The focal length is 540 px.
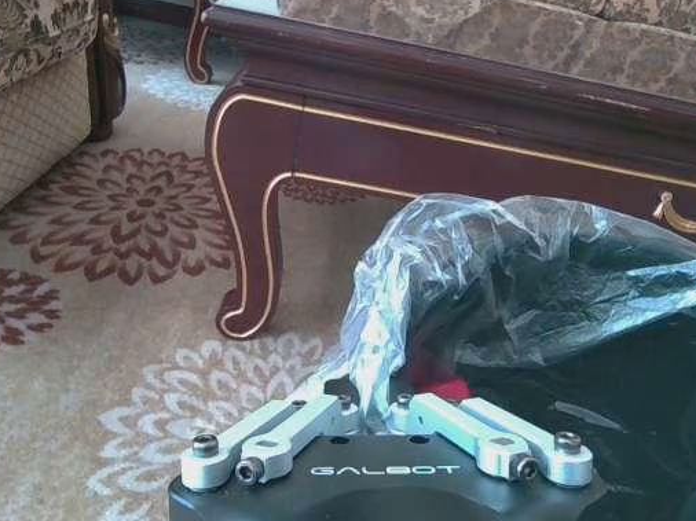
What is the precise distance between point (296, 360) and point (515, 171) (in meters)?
0.44

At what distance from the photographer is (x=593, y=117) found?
0.65m

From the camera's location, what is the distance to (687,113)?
0.63m

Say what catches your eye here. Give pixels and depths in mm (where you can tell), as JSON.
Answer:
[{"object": "long dark table", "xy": [475, 77], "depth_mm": 615}, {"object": "crinkly clear liner", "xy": [517, 278]}]

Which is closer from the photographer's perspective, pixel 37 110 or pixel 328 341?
pixel 328 341

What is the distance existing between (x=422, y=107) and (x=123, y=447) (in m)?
0.57

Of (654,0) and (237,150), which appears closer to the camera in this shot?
(237,150)

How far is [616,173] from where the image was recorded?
70.6 cm

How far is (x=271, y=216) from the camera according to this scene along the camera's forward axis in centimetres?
76.3

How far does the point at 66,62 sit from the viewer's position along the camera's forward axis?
3.577ft

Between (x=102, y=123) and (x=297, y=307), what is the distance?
0.75 metres

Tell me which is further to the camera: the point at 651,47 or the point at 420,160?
the point at 651,47

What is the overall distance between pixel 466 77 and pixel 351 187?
0.20 metres

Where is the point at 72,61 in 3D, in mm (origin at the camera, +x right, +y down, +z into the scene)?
(-576, -417, 1116)

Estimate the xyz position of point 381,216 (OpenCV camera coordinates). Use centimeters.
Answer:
(8.1, -10.7, 132.1)

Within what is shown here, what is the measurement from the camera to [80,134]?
4.013ft

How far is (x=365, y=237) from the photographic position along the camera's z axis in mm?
1223

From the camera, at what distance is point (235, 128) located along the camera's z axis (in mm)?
685
